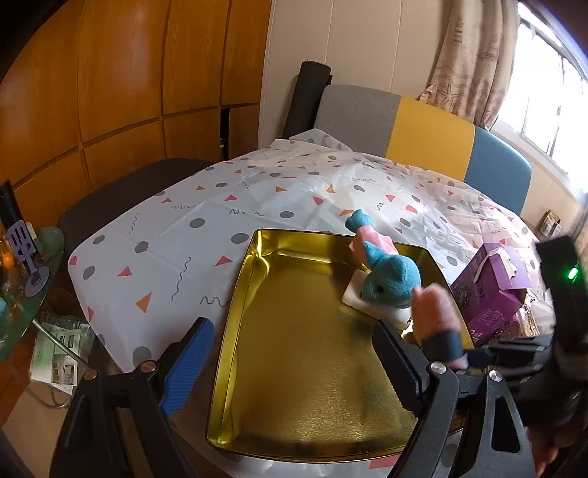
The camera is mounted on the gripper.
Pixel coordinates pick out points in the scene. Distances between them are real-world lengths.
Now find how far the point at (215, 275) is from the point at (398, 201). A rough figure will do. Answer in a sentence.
Measured in 3D, the distance from the point at (398, 201) to the point at (215, 275) is 48cm.
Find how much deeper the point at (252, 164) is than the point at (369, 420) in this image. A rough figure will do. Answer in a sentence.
The depth of the point at (252, 164) exceeds that of the point at (369, 420) by 52cm.
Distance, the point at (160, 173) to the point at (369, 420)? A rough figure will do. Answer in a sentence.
Going straight from the point at (160, 173) to the point at (369, 420) covers 82cm.
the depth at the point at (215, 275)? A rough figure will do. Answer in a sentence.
From the look of it, the point at (215, 275) is 31cm from the camera.
